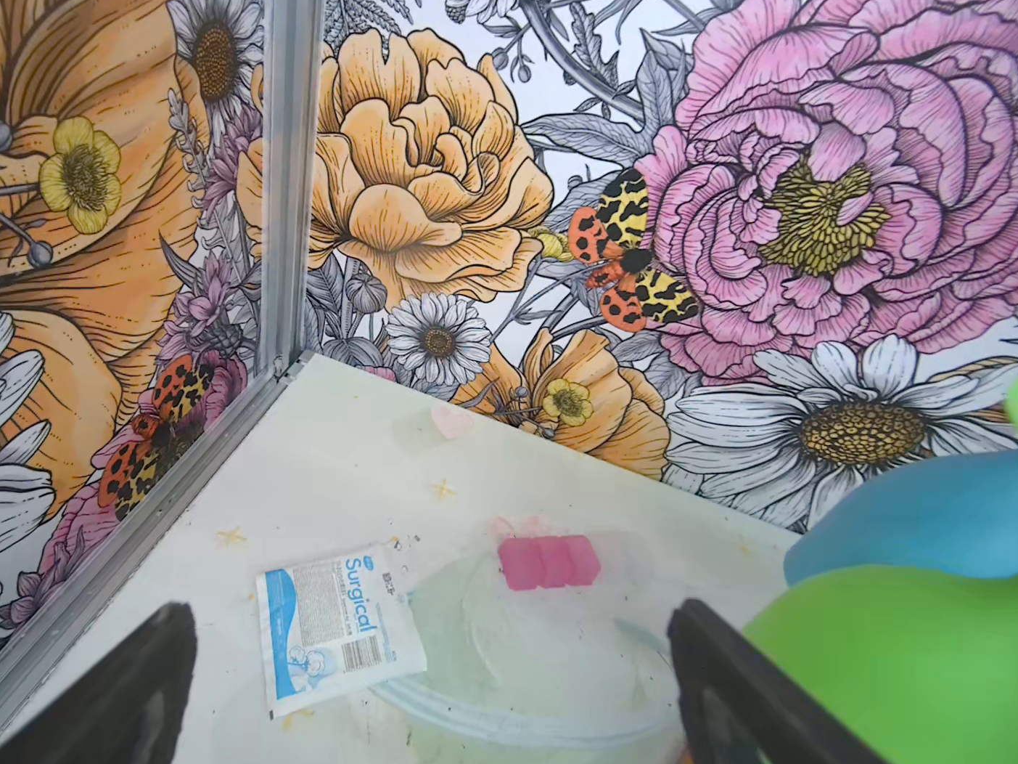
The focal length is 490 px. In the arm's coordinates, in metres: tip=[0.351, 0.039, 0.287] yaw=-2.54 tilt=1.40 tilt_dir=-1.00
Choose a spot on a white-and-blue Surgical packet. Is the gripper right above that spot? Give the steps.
White-and-blue Surgical packet: at (336, 628)
Spot straight below the gripper: below the picture
Error right in the picture ≈ -0.017 m
Error up in the picture ≈ 0.134 m
Picture right, in the arm's axes = (cos(yaw), sin(yaw)) = (cos(-2.54), sin(-2.54)) = (-0.824, -0.566)
Picture up, in the arm's axes = (-sin(yaw), cos(yaw)) = (0.566, -0.824)
Move = error right * picture right + error up * picture up = -0.017 * (-0.824, -0.566) + 0.134 * (0.566, -0.824) = (0.090, -0.101) m
Goal = tip + move = (0.351, 0.039) + (0.090, -0.101) = (0.441, -0.062) m
Distance to move = sqrt(0.090^2 + (-0.101)^2) = 0.135 m
Lined up (within 0.02 m)? 0.135 >= 0.02, so no
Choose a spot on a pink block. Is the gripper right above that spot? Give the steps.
Pink block: at (548, 561)
Spot straight below the gripper: below the picture
Error right in the picture ≈ 0.159 m
Error up in the picture ≈ 0.202 m
Picture right, in the arm's axes = (cos(yaw), sin(yaw)) = (cos(-2.54), sin(-2.54)) = (-0.824, -0.566)
Picture up, in the arm's axes = (-sin(yaw), cos(yaw)) = (0.566, -0.824)
Move = error right * picture right + error up * picture up = 0.159 * (-0.824, -0.566) + 0.202 * (0.566, -0.824) = (-0.017, -0.256) m
Goal = tip + move = (0.351, 0.039) + (-0.017, -0.256) = (0.334, -0.217) m
Distance to move = sqrt((-0.017)^2 + (-0.256)^2) = 0.257 m
Lined up (within 0.02 m)? 0.257 >= 0.02, so no
